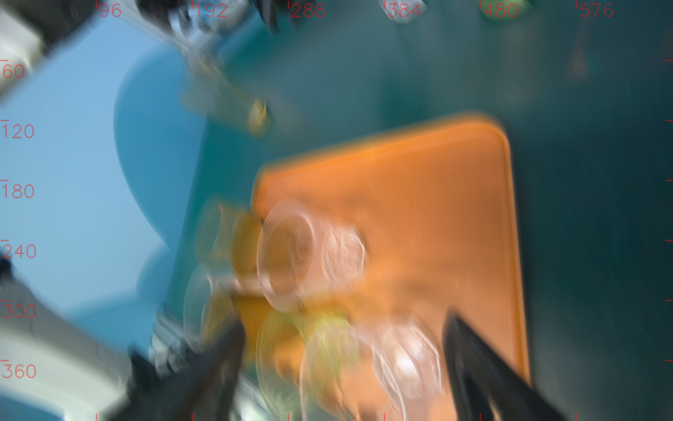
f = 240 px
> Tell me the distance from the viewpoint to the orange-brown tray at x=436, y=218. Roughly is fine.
~23 cm
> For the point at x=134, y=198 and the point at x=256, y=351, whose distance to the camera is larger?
the point at x=134, y=198
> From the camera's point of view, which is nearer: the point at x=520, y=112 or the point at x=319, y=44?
the point at x=520, y=112
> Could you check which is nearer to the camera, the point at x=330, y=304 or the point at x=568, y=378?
the point at x=568, y=378
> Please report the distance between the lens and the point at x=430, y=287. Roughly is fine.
~22 cm
